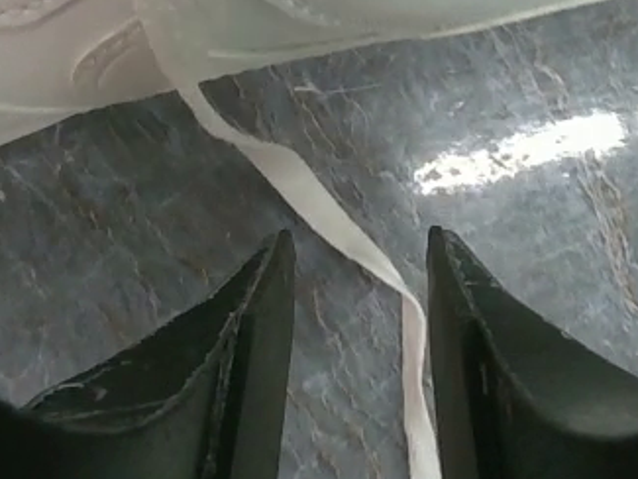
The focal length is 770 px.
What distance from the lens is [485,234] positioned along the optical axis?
185 millimetres

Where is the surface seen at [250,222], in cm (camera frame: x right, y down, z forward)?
(-1.6, -0.4, 18.2)

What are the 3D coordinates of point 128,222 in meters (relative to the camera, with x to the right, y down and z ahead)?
(-0.044, -0.004, 0.182)

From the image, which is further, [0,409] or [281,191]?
[281,191]

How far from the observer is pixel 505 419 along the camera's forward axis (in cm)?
7.1

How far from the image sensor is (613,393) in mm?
78

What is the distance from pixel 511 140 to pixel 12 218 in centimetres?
11.7

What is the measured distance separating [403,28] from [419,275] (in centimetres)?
10.5

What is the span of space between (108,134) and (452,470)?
108mm

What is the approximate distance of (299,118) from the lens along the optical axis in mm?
175

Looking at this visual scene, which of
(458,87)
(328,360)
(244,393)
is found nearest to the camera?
(244,393)

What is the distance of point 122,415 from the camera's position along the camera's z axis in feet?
0.23

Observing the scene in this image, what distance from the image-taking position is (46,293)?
18.7cm

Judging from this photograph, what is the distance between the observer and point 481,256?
18.6 cm

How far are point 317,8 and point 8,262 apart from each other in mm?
130

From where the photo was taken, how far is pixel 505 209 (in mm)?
183

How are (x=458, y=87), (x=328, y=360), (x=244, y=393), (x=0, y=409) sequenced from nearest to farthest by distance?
1. (x=0, y=409)
2. (x=244, y=393)
3. (x=458, y=87)
4. (x=328, y=360)

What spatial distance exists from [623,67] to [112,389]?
14.1 cm

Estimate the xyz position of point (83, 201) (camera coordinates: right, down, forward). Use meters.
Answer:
(-0.054, -0.009, 0.180)

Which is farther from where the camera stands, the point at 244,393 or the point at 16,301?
the point at 16,301

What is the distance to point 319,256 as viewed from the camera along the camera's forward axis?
0.18 meters

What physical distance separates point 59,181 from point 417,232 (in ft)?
0.27
